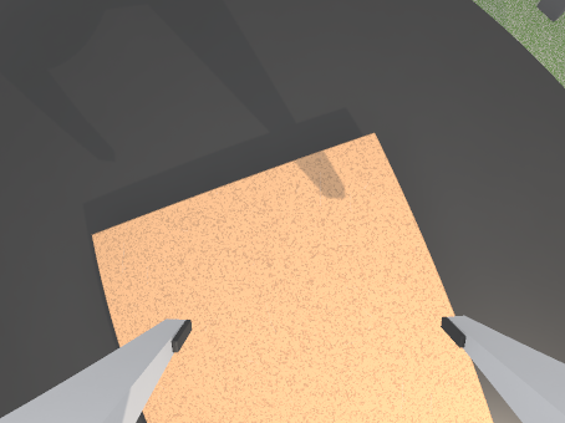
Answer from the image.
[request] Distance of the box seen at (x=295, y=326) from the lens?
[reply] about 19.9 centimetres
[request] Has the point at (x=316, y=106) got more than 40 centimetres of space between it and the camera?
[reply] no
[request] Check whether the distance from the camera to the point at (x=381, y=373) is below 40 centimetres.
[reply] yes
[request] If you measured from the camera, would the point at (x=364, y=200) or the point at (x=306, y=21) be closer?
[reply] the point at (x=364, y=200)
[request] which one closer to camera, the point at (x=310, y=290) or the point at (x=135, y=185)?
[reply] the point at (x=310, y=290)
